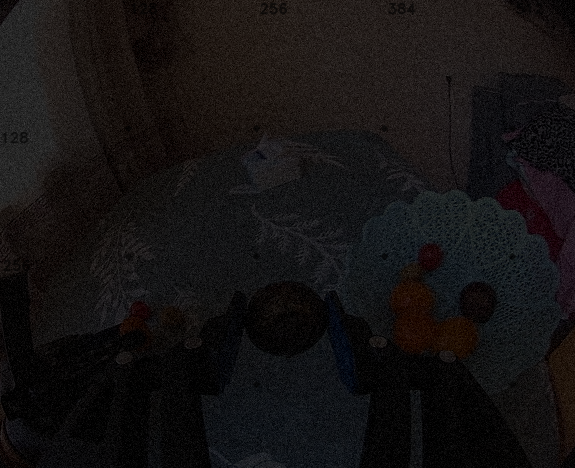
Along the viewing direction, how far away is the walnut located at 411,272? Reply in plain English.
The range from the camera to the walnut located at 411,272 is 20 cm.

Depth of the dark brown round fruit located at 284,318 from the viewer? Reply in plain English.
The photo places the dark brown round fruit located at 284,318 at a depth of 11 cm.

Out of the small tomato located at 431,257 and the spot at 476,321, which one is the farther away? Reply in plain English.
Comparing the small tomato located at 431,257 with the spot at 476,321, the object at greater depth is the small tomato located at 431,257.

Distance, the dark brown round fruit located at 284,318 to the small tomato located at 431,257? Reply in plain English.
Straight-line distance, the dark brown round fruit located at 284,318 to the small tomato located at 431,257: 19 cm.

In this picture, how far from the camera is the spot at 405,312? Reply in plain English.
The spot at 405,312 is at a depth of 16 cm.

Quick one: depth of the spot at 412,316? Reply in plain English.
Seen from the camera, the spot at 412,316 lies at a depth of 16 cm.

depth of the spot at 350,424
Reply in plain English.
The range from the camera to the spot at 350,424 is 13 cm.

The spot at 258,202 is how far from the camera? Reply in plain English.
From where the picture was taken, the spot at 258,202 is about 42 cm away.

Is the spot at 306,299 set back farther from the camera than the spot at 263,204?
No

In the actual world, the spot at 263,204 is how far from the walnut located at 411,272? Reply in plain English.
Going straight from the spot at 263,204 to the walnut located at 411,272 covers 27 cm.

